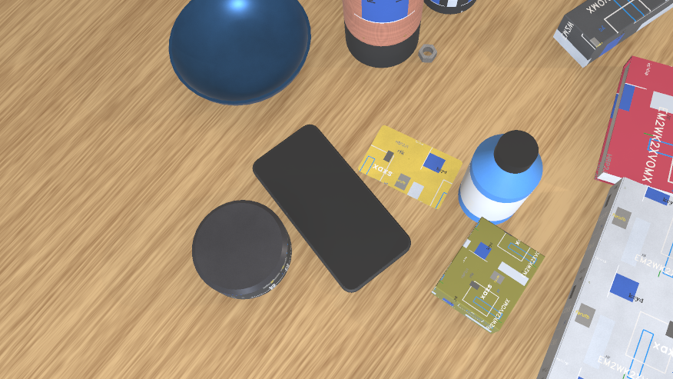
point-to-point distance the spot at pixel 231,172–the phone near 332,207	11cm.
depth to the box near 488,275	47cm.
measured depth of the spot at pixel 414,31	55cm.
the nut near 429,49 observed depth	58cm.
